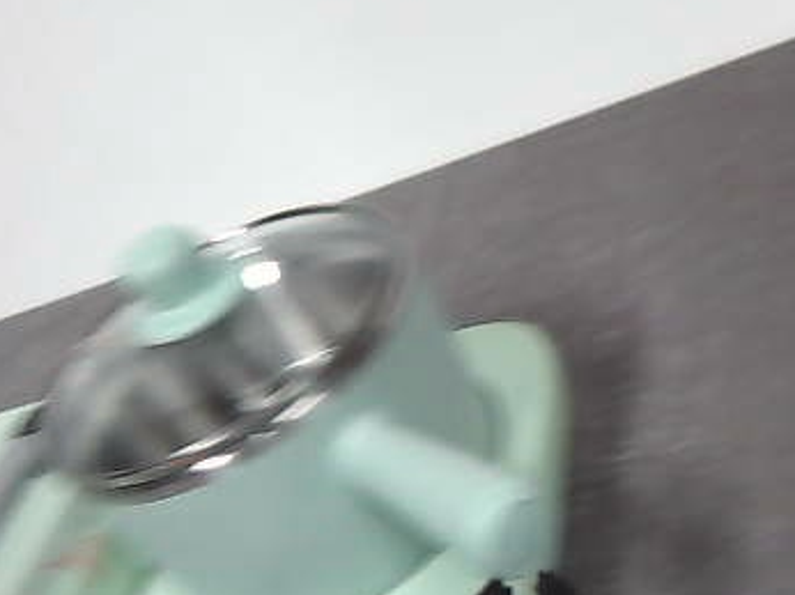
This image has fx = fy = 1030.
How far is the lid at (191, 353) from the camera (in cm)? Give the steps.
Actual size ≈ 14.9 cm
Opposite edges: (64, 470), (352, 207)
Size in the image = √((352 - 64)² + (470 - 207)²) = 390 px
Depth = focal length · actual size / size in the image = 1030 · 14.9 / 390 = 39.4 cm
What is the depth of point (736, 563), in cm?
40.3
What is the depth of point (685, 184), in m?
0.636
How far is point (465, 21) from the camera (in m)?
0.748
